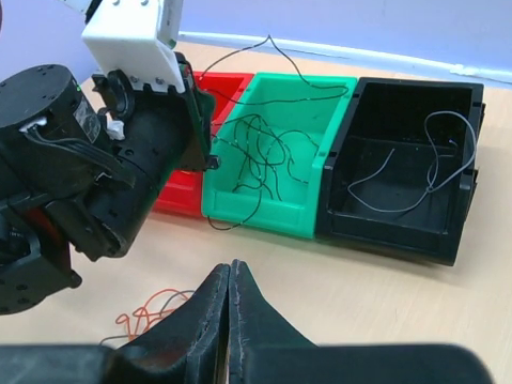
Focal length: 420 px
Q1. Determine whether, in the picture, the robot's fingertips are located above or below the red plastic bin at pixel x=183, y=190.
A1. Below

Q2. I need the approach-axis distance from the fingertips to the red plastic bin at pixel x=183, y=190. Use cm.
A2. 22.4 centimeters

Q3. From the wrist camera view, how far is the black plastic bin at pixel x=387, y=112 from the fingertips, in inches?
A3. 14.4 inches

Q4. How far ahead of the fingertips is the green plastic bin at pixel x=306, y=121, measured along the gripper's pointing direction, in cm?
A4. 33.2 centimeters

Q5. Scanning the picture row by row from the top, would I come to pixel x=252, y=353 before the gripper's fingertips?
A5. No

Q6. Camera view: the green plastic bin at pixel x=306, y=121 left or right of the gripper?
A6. Right

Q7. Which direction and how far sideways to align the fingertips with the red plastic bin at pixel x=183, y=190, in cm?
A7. 5.9 centimeters to the left

